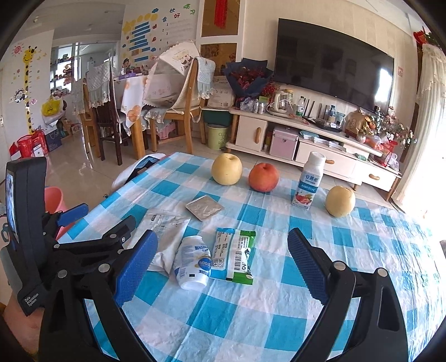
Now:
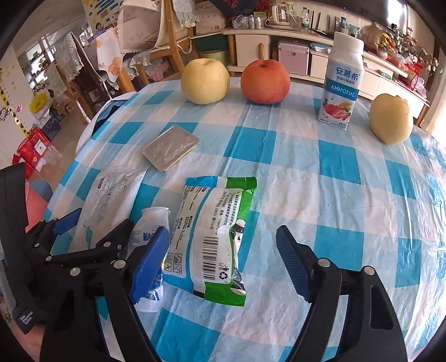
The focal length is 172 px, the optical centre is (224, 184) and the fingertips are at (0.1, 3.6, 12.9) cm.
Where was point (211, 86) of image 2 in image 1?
[232, 175]
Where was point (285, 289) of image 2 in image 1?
[270, 283]
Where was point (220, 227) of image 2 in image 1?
[242, 248]
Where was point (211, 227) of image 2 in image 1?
[238, 247]
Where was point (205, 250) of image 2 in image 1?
[236, 256]
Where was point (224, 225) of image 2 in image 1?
[243, 247]
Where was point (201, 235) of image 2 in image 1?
[234, 250]
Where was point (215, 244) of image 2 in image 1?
[240, 254]
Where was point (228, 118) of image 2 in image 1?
[239, 197]
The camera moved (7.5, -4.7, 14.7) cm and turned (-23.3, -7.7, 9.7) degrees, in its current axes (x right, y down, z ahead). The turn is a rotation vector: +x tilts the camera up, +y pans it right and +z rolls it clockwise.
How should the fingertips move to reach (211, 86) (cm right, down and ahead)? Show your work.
In image 1: (232, 175)
Lens distortion: large, but it mostly cancels out here
Corrected for the turn = (232, 175) rotated by (23.3, 7.7, -9.7) degrees = (250, 95)
Shift in x = 250 − 211 = 39 px
Pixels from centre = 250 − 224 = 26 px
Depth = (focal length × move right − pixels from centre × move ahead) / shift = (172 × 7.5 − 26 × 14.7) / 39 = (1290 − 382.2) / 39 = 907.8 / 39 = 23.3 cm
Right of the camera ≈ -1.9 cm
Down from the camera ≈ -15.0 cm
From the fingertips = (right, down, depth) − fingertips = (-1.9, -15.0, 23.3) − (0.1, 3.6, 12.9) = (-2.0, -18.6, 10.4) cm
Between the fingers? no
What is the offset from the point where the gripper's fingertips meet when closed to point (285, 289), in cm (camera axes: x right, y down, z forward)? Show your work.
In image 1: (270, 283)
Lens distortion: large, but it mostly cancels out here
Corrected for the turn = (270, 283) rotated by (23.3, 7.7, -9.7) degrees = (298, 197)
Shift in y = 197 − 289 = -92 px
Pixels from centre = 197 − 184 = 13 px
Depth = (focal length × move down − pixels from centre × move ahead) / shift = (172 × (-4.7) − 13 × 14.7) / (-92) = (-808.4 − 191.1) / (-92) = -999.5 / (-92) = 10.9 cm
Right of the camera ≈ 4.7 cm
Down from the camera ≈ 8.1 cm
From the fingertips = (right, down, depth) − fingertips = (4.7, 8.1, 10.9) − (0.1, 3.6, 12.9) = (4.6, 4.5, -2.0) cm
Between the fingers? no
